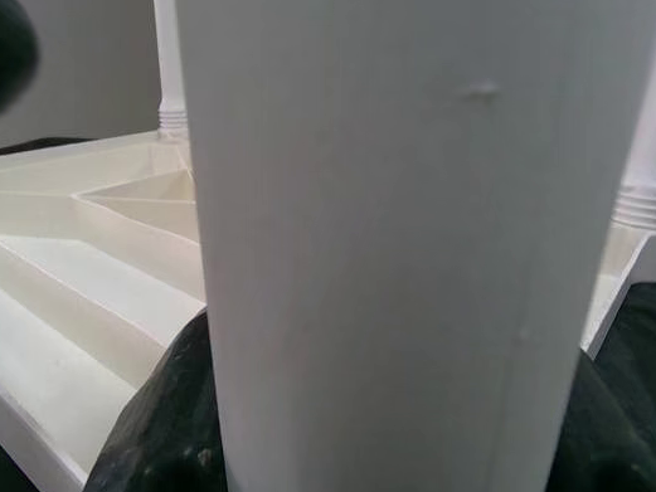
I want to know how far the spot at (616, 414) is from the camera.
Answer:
61 millimeters
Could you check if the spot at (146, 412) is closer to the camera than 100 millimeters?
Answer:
Yes
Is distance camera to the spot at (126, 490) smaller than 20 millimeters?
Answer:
No
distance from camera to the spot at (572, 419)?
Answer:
61 millimeters
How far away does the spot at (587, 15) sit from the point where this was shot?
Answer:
48 millimeters
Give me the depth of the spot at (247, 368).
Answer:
56 millimeters
